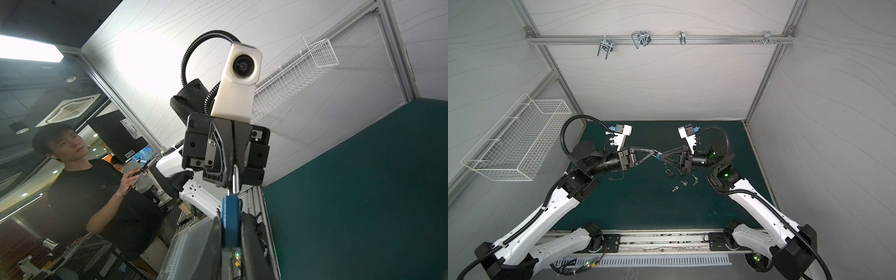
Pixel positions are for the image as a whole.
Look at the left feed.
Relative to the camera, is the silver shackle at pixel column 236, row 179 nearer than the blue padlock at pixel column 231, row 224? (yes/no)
No
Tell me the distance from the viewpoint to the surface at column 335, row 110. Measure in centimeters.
68.2 centimeters
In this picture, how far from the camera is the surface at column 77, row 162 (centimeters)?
85.8 centimeters
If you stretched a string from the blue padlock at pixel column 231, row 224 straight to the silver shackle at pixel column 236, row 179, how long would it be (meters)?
0.028 meters
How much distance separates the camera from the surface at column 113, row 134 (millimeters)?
739 millimeters
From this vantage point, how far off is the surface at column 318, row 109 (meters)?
0.684 meters
